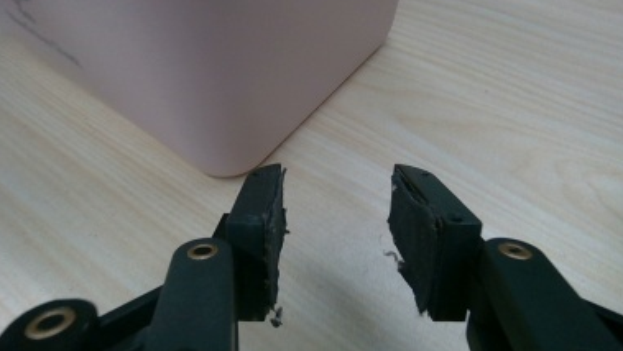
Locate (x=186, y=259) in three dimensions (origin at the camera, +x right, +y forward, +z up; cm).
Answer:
(-2.3, 6.6, -1.6)

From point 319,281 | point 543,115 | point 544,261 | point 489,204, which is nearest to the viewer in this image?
point 544,261

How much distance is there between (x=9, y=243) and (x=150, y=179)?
57 mm

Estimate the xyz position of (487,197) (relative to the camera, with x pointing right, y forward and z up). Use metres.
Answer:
(0.077, 0.158, -0.010)

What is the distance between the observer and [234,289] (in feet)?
0.200

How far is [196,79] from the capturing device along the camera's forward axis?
11.0 centimetres

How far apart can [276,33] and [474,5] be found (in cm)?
19.5

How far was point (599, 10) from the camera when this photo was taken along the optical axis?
0.242 meters

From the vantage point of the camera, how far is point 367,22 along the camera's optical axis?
0.177 metres

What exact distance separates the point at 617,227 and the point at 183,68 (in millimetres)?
182

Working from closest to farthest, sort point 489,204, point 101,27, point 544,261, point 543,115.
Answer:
point 544,261 < point 101,27 < point 489,204 < point 543,115

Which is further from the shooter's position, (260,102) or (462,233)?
(260,102)

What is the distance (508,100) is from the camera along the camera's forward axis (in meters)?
0.191

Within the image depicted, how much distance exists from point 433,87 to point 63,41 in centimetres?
17.7

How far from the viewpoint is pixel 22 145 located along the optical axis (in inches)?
6.42

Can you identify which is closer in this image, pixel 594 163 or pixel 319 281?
pixel 319 281

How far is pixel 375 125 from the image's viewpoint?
0.179 meters

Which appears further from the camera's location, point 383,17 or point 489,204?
point 383,17

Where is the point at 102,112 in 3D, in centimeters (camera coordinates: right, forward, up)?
(-10.5, 17.6, 3.2)

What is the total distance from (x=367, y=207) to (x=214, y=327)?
0.109 metres

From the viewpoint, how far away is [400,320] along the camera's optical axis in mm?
128

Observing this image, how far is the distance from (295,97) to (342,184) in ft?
0.144

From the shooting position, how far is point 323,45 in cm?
14.8
